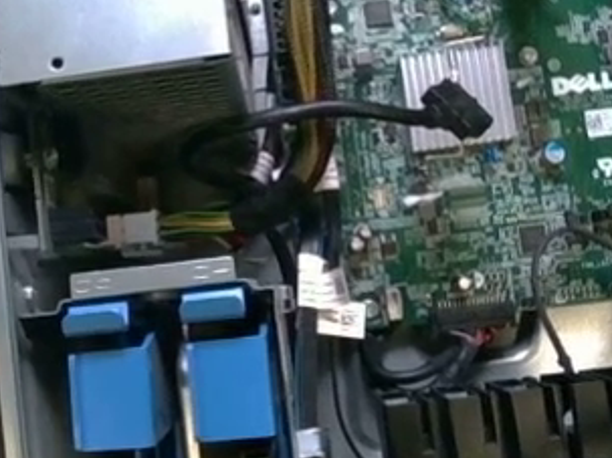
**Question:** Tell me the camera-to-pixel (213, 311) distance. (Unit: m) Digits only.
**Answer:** 0.202

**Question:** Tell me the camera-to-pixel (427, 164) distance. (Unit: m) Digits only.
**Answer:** 0.348

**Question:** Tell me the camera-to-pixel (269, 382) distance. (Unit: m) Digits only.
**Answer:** 0.207

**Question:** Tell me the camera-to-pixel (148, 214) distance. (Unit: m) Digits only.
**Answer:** 0.263

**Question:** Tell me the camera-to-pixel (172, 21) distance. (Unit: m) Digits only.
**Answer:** 0.202

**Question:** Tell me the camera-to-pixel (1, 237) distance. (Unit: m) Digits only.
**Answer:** 0.196

